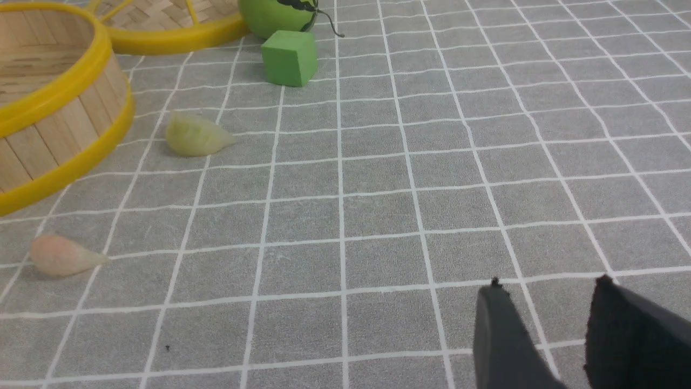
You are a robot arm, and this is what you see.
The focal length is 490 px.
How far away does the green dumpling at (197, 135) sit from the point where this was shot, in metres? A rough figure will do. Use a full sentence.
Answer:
In camera coordinates, the green dumpling at (197, 135) has a depth of 0.35 metres.
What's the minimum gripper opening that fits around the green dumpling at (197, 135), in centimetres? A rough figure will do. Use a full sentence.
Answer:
The breadth of the green dumpling at (197, 135) is about 3 centimetres.
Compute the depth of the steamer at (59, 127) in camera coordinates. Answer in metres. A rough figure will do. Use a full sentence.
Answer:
In camera coordinates, the steamer at (59, 127) has a depth of 0.33 metres.
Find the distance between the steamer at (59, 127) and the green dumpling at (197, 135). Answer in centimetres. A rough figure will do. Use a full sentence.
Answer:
The distance separating the steamer at (59, 127) and the green dumpling at (197, 135) is roughly 9 centimetres.
